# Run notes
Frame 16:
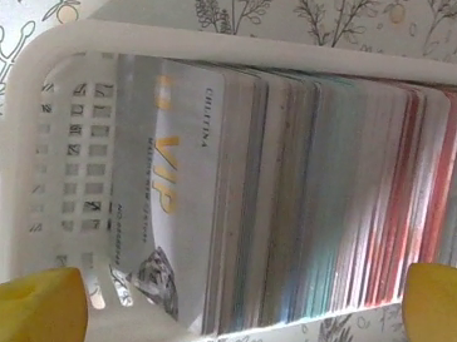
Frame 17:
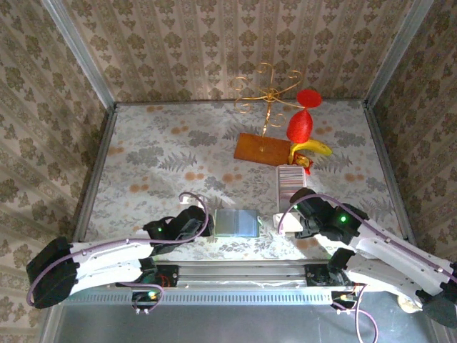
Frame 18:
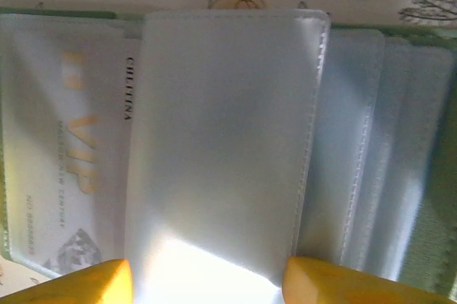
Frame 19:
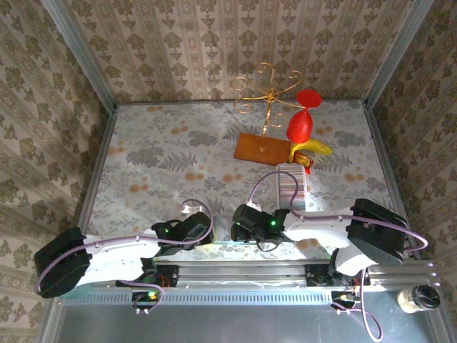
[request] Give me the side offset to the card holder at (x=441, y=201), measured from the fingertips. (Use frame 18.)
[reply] In the left-right direction, the card holder at (x=441, y=201) is displaced from the claw by 5.6 centimeters to the right.
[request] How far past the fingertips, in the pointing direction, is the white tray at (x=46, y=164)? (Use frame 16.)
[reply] The approach depth from the fingertips to the white tray at (x=46, y=164) is about 7.8 centimeters.
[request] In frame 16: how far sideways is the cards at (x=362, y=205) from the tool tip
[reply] The left-right offset of the cards at (x=362, y=205) with respect to the end effector is 4.2 centimeters to the right.
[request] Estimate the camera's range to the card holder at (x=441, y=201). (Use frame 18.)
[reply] From where the picture was taken, the card holder at (x=441, y=201) is about 7.9 centimeters away.
